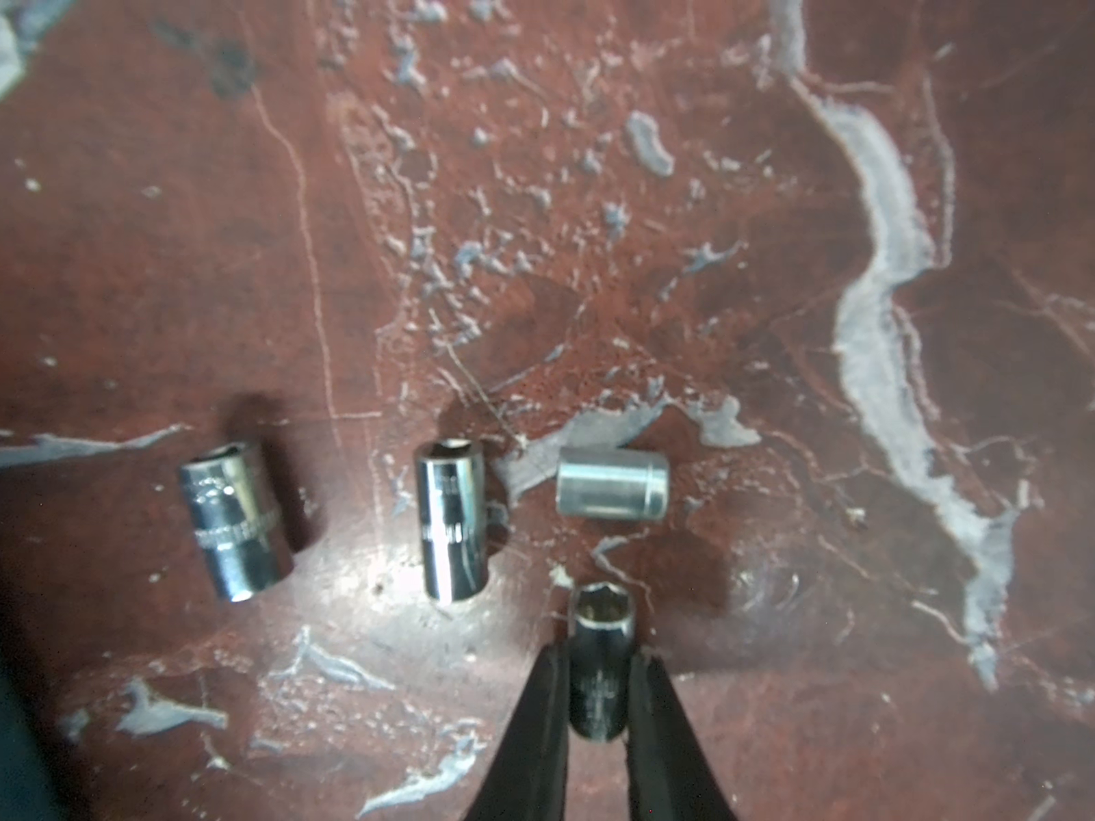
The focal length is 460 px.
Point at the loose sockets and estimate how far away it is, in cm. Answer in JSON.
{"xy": [453, 520], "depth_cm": 8.0}
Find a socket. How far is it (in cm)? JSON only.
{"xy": [599, 672], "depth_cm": 8.6}
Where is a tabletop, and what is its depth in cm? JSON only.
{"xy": [730, 214], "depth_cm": 7.7}
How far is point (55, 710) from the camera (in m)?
0.11
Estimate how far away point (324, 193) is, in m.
0.08
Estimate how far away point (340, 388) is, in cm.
8.6
